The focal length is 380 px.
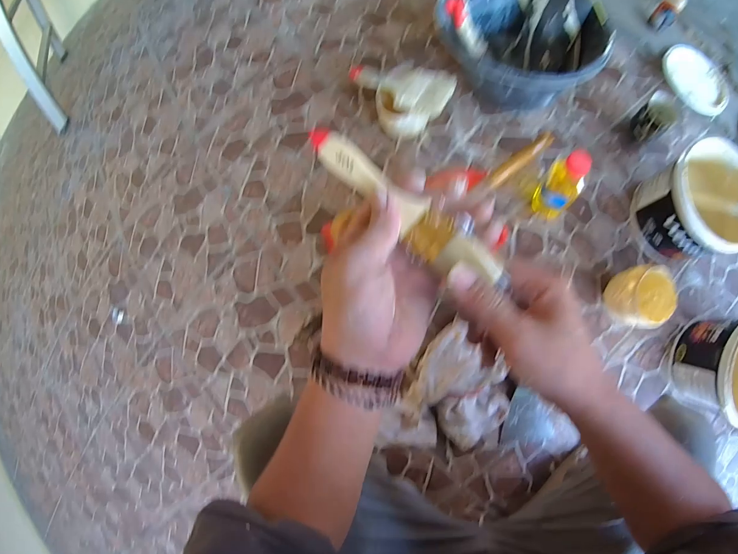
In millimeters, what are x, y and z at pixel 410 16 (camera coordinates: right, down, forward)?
(61, -570, 678)

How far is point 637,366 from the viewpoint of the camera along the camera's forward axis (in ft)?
1.71

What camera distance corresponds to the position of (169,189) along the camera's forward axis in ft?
2.45

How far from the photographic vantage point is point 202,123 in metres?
0.76

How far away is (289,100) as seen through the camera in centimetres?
70.9

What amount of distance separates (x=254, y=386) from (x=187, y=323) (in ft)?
0.64

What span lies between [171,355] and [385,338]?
26.14 inches

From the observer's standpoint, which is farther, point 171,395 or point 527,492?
point 171,395

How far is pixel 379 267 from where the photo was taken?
8.74 inches

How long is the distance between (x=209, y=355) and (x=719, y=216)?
990 millimetres

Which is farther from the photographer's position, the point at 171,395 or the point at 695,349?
the point at 171,395

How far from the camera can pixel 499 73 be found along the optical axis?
443mm

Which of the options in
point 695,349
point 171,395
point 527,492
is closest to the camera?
point 695,349

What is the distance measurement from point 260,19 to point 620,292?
1009 millimetres

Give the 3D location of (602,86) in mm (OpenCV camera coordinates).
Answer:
(448, -388, 570)

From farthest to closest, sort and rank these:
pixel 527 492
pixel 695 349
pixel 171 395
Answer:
pixel 171 395
pixel 527 492
pixel 695 349

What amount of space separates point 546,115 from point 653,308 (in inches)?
15.89

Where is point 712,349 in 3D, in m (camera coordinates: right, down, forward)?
(0.513, 0.120, 0.384)

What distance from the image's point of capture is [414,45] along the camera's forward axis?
66.7 centimetres

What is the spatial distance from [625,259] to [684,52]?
1.785 feet

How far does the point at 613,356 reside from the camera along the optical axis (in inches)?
21.13

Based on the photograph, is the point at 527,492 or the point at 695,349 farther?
the point at 527,492

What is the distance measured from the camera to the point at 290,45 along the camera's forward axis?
0.73 meters
